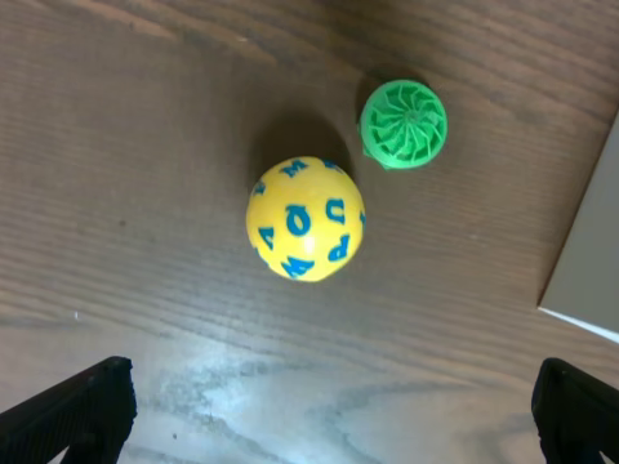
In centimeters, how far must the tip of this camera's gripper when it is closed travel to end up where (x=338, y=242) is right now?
11.5

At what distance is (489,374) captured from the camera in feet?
0.91

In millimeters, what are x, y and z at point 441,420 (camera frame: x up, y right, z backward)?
(-126, 89, -275)

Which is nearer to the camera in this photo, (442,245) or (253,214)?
(253,214)

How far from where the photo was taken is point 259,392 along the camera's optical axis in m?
0.27

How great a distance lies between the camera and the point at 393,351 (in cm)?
27.1

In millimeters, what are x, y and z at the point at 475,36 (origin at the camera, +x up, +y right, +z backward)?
(128, 109, -269)

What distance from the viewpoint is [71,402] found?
75 millimetres

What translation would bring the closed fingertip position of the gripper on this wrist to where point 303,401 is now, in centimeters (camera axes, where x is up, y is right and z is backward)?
(-7.5, -0.7, -17.2)

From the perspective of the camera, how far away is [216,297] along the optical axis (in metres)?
0.26

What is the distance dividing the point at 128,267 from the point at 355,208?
145mm

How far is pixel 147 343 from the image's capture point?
260 mm

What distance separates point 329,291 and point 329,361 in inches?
1.77

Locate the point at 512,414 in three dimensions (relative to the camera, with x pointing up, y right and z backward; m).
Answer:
(-0.125, 0.139, -0.278)

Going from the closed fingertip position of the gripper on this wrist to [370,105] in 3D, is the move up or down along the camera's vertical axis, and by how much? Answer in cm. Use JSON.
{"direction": "up", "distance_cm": 10.8}

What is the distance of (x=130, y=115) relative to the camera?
256 millimetres

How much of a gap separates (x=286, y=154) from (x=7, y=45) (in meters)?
0.17

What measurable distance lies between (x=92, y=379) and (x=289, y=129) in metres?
0.20

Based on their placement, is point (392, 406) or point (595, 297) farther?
point (392, 406)

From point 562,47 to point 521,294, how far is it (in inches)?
6.70

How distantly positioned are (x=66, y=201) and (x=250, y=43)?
0.481 feet

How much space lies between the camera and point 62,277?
255mm

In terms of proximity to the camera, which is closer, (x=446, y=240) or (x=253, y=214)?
(x=253, y=214)

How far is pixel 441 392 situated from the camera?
0.27 m

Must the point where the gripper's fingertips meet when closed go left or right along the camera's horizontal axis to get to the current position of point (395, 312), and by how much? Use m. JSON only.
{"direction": "right", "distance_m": 0.053}
